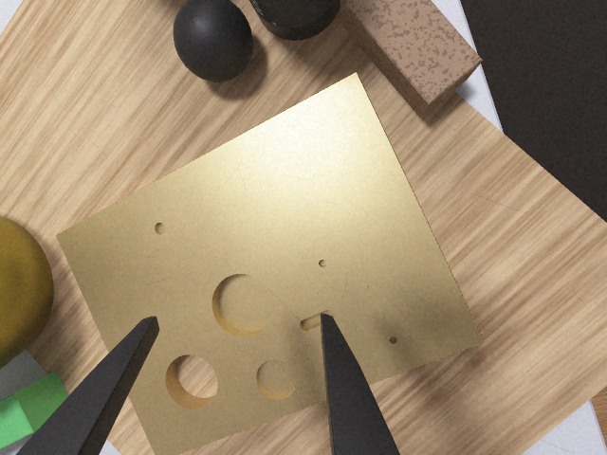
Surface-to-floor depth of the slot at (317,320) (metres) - 0.008 metres
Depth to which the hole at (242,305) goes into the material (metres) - 0.010 metres
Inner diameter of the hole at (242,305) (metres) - 0.039 metres
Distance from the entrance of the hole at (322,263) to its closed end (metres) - 0.005 metres
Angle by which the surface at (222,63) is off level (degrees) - 65°
